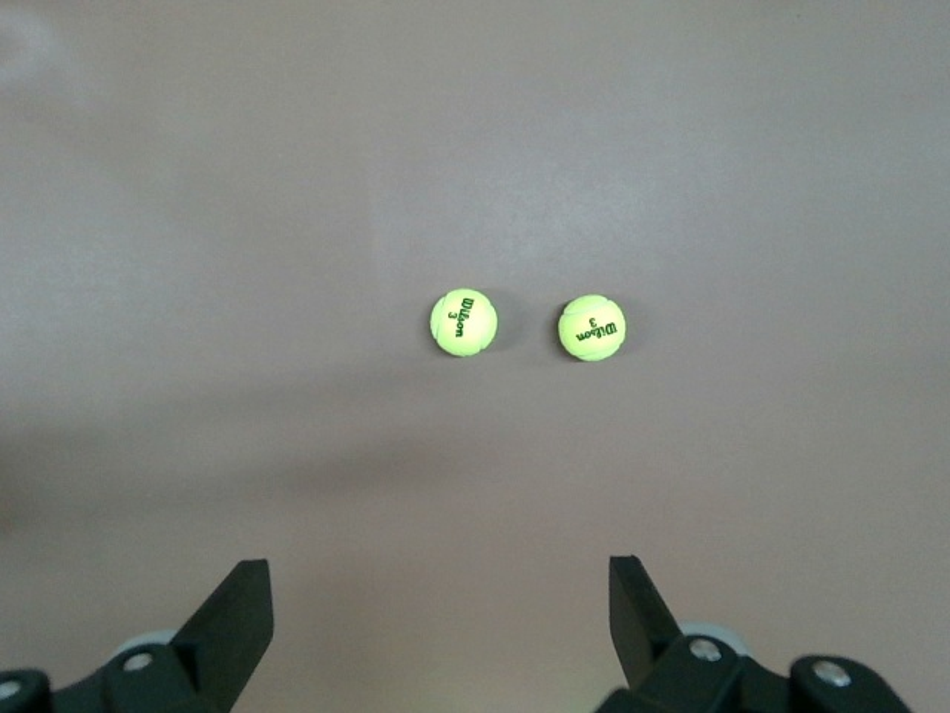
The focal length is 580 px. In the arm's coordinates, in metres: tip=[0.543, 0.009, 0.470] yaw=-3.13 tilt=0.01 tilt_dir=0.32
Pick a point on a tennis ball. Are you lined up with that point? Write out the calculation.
Tennis ball: at (463, 323)
Where the gripper would land: (468, 362)
Offset right in the picture ≈ -0.002 m
Offset up in the picture ≈ 0.046 m
Picture right, in the arm's axes = (cos(yaw), sin(yaw)) = (cos(-3.13), sin(-3.13)) = (-1.000, -0.012)
Picture up, in the arm's axes = (-sin(yaw), cos(yaw)) = (0.012, -1.000)
Move = offset right · picture right + offset up · picture up = -0.002 · (-1.000, -0.012) + 0.046 · (0.012, -1.000) = (0.003, -0.046) m
Goal = tip + move = (0.543, 0.009) + (0.003, -0.046) = (0.546, -0.037) m
Distance to move = √(0.003² + (-0.046)²) = 0.046 m
Lined up (within 0.02 m)? 0.046 ≥ 0.02, so no
